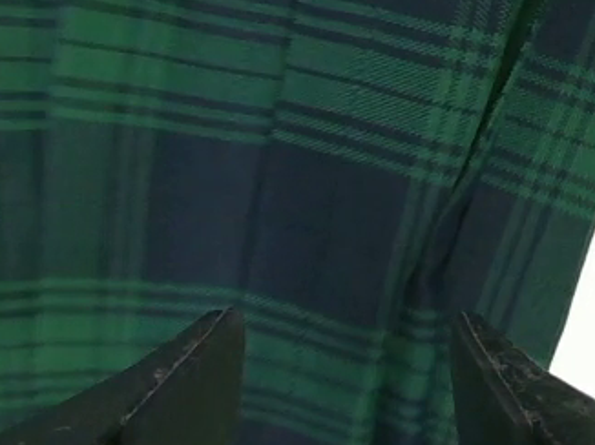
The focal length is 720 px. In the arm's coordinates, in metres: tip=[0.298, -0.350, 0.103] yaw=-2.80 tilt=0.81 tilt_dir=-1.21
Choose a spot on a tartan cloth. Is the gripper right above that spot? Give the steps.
Tartan cloth: pixel (240, 73)
Where the gripper would land: (356, 289)
Offset right in the picture ≈ -0.031 m
Offset up in the picture ≈ 0.061 m
Picture right, in the arm's axes = (cos(yaw), sin(yaw)) = (cos(-2.80), sin(-2.80)) = (-0.942, -0.335)
Picture up, in the arm's axes = (-sin(yaw), cos(yaw)) = (0.335, -0.942)
Move = offset right × picture right + offset up × picture up = -0.031 × (-0.942, -0.335) + 0.061 × (0.335, -0.942) = (0.050, -0.047) m
Target = tip + move = (0.298, -0.350) + (0.050, -0.047) = (0.348, -0.397) m
Length of the move = √(0.050² + (-0.047)²) = 0.069 m
Lined up (within 0.02 m)? 0.069 ≥ 0.02, so no
